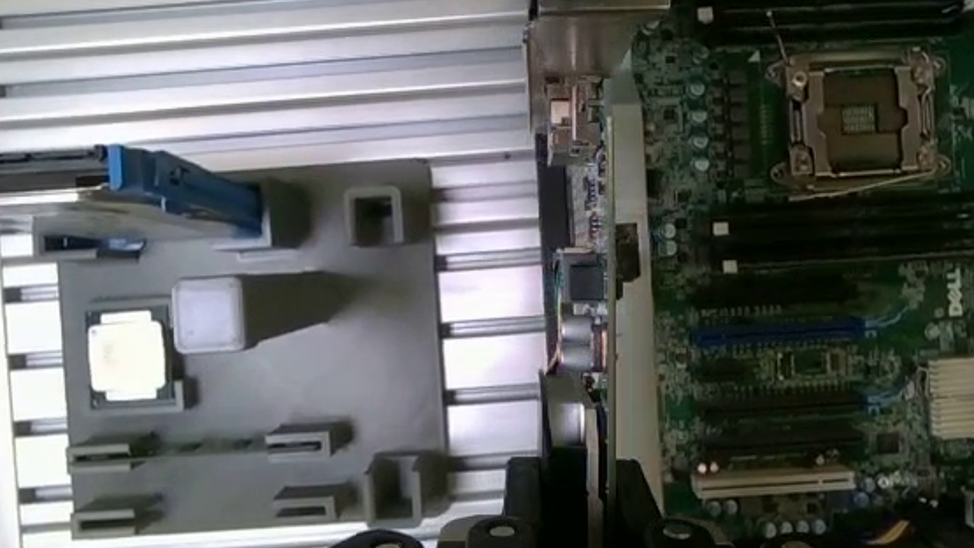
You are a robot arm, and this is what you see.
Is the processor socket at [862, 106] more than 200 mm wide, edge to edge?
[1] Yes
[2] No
2
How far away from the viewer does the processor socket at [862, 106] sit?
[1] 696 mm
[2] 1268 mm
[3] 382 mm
3
